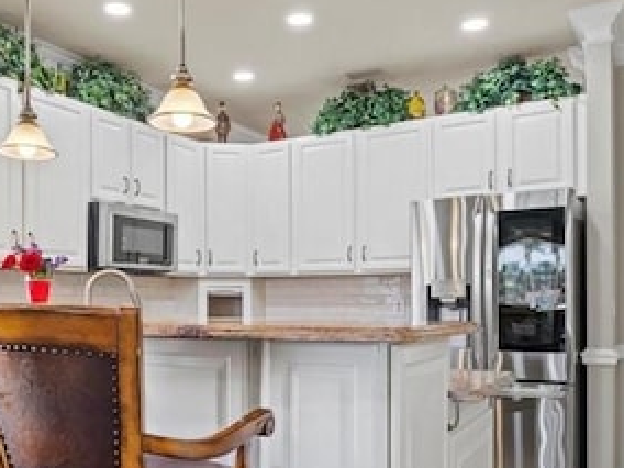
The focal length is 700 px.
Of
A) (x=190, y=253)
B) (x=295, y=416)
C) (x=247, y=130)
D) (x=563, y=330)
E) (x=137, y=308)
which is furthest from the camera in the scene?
(x=247, y=130)

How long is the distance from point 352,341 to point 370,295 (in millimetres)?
3562

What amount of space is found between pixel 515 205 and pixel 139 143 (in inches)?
93.6

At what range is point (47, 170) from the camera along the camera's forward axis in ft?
12.8

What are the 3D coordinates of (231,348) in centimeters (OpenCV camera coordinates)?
(-22, 30, 183)

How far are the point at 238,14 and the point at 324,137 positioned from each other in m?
1.30

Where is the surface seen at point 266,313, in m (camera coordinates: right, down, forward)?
(-0.37, 0.64, 5.57)

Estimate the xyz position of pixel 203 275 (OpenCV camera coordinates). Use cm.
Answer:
(-84, 32, 530)

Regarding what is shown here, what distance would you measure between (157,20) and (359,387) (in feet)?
10.1

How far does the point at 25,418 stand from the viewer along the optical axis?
1.32 meters

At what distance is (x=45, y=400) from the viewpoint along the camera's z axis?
128 centimetres

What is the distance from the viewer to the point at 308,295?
213 inches

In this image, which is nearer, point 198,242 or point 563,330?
point 563,330

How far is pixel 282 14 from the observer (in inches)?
162

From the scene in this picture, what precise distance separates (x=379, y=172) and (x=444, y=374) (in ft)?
9.89

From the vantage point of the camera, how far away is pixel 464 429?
2.21 metres

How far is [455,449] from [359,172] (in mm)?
3072

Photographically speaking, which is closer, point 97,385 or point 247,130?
point 97,385

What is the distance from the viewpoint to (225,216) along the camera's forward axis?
5.29m

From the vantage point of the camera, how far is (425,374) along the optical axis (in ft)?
6.04

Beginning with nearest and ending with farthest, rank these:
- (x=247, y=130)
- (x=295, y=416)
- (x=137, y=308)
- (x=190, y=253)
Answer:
(x=137, y=308), (x=295, y=416), (x=190, y=253), (x=247, y=130)

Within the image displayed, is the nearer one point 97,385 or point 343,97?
point 97,385

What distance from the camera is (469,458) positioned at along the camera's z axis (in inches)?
89.2
